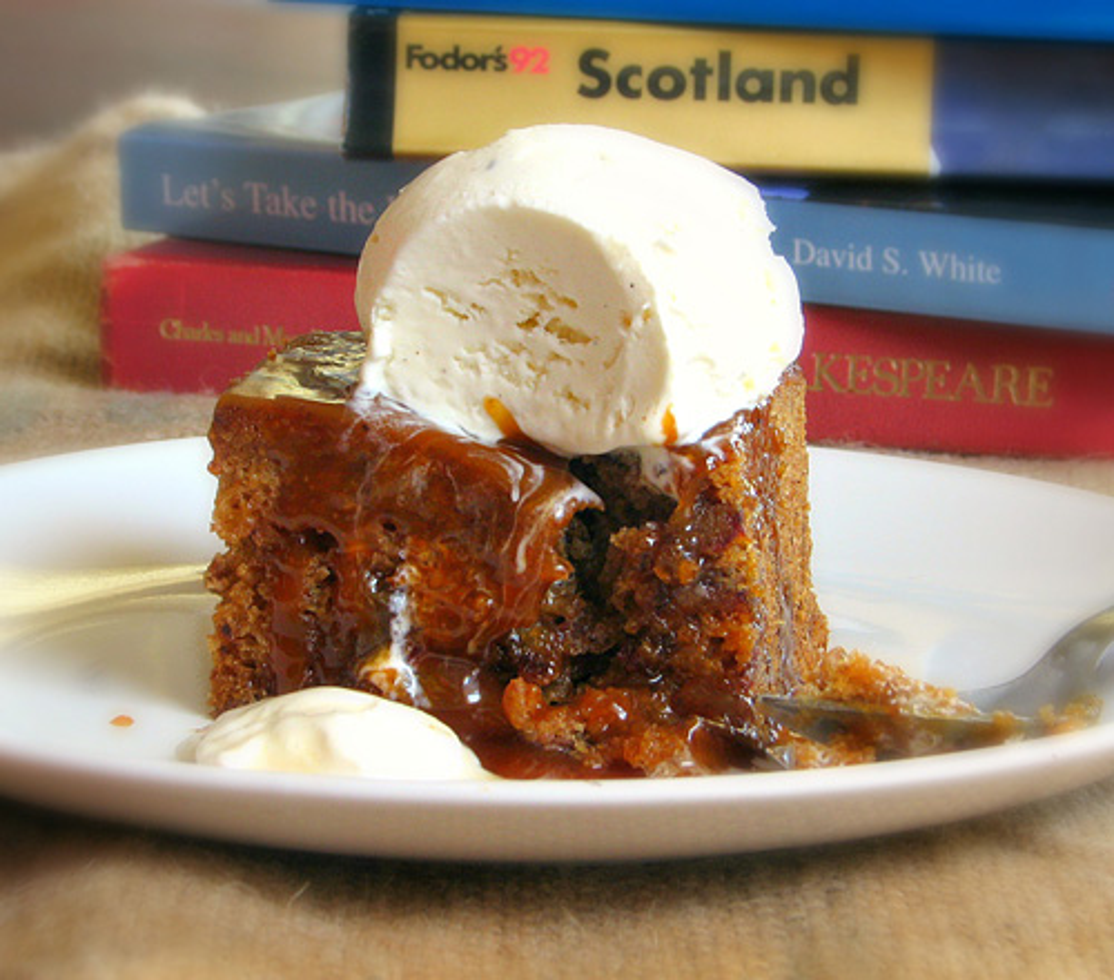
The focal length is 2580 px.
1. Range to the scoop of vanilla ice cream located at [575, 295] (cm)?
30.7
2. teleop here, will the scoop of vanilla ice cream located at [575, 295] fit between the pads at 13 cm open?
Yep
